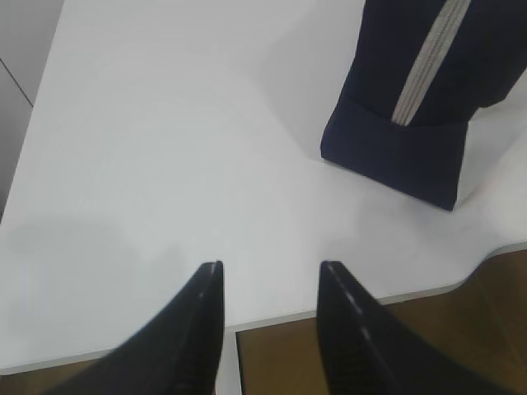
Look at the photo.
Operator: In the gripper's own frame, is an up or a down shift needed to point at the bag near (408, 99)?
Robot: up
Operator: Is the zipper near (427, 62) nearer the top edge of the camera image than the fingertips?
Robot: yes
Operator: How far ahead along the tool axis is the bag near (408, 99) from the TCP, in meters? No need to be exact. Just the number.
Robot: 0.22
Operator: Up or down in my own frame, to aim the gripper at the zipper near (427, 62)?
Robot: up
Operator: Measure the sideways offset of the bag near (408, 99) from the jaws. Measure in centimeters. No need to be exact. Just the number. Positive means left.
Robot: -11
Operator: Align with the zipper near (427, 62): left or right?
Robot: right
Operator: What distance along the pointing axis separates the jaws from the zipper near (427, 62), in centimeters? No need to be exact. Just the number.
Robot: 20
